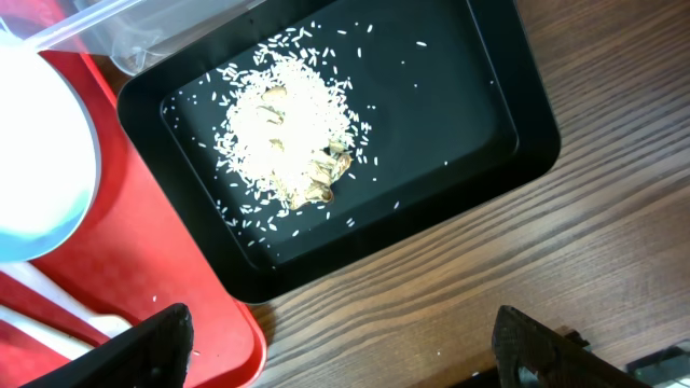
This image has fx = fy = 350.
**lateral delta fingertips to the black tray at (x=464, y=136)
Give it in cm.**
9.5 right

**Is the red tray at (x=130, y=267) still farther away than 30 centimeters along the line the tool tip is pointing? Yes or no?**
No

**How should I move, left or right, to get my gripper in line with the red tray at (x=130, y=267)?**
left

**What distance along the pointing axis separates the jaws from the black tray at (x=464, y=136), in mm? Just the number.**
199

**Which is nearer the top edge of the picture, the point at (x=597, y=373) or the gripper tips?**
The gripper tips

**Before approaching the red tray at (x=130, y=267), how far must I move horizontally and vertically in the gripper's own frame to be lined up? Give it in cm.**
18.7 left, then 11.6 down

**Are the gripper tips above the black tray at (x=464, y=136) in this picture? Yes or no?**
No

